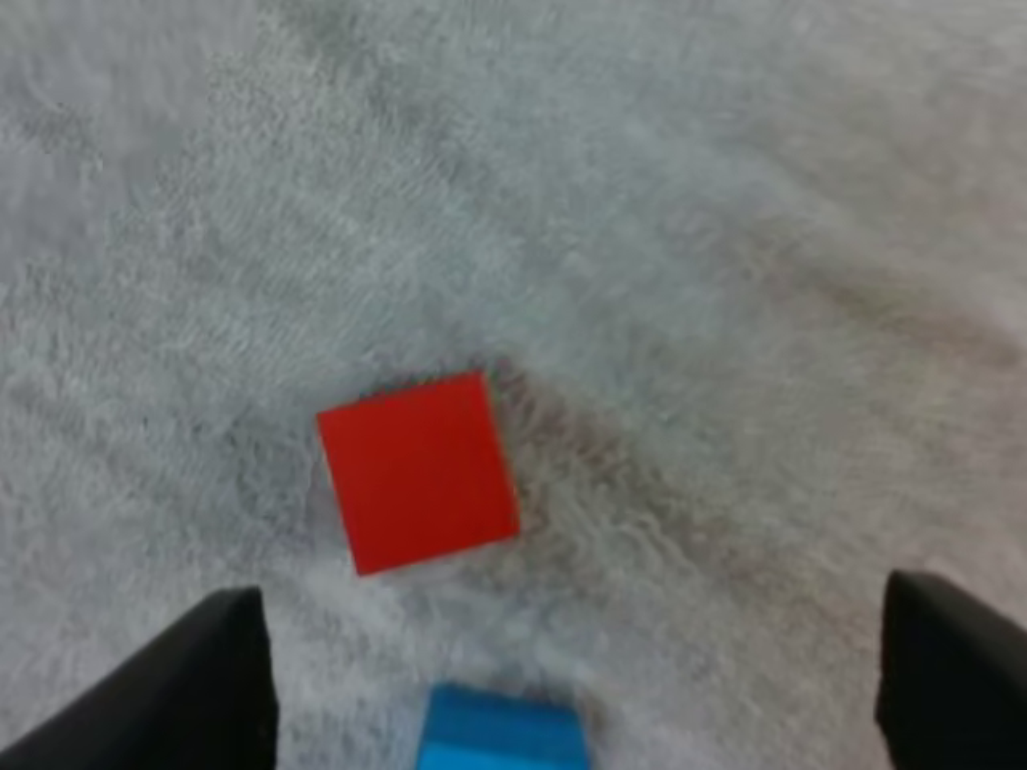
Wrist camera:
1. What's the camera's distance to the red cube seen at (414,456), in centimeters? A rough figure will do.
about 22 cm
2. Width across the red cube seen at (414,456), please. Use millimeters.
about 37 mm
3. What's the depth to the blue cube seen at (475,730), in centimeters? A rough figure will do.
about 23 cm
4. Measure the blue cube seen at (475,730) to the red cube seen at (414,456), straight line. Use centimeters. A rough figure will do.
about 7 cm
